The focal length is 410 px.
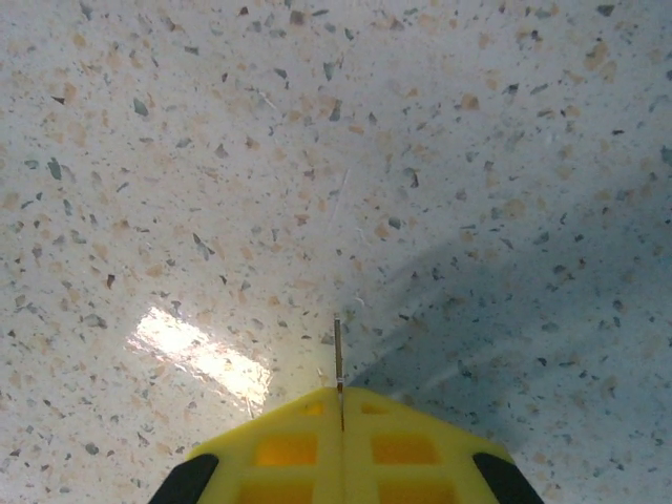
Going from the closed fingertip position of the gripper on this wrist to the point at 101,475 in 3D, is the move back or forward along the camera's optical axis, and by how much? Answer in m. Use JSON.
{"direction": "forward", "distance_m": 0.019}

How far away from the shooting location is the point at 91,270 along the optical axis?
0.102 metres

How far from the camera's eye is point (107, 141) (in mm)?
96

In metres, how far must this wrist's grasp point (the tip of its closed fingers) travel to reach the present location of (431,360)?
0.023

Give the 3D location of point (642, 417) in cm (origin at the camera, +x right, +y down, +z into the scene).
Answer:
(7.1, 3.7, 9.4)

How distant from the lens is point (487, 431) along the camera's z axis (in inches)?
3.88

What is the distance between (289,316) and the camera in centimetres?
9.9

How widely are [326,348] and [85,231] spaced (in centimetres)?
6.5

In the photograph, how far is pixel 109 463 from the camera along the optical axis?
0.111m

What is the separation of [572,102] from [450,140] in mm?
26

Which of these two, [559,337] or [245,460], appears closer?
[245,460]

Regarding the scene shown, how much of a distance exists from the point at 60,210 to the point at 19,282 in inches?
0.91

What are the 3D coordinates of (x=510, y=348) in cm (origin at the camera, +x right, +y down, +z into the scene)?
(4.0, 2.1, 9.5)

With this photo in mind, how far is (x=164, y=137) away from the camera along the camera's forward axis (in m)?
0.094

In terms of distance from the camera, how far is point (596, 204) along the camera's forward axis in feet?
0.286

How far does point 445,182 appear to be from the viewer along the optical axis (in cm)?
9.0

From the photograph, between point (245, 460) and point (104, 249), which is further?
point (104, 249)

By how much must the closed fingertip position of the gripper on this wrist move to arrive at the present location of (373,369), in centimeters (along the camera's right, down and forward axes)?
(0.7, -0.8, 0.6)

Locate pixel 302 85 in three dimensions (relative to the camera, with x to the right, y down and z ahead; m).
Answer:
(-0.008, -0.037, 0.089)

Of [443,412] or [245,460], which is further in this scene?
[443,412]

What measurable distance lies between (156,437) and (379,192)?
0.086m

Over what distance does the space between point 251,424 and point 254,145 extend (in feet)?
0.192

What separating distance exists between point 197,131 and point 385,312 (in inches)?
2.35

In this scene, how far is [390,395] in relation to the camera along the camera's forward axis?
99 mm

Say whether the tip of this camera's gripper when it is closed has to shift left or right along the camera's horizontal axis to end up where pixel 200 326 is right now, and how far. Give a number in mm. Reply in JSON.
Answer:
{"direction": "left", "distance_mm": 35}
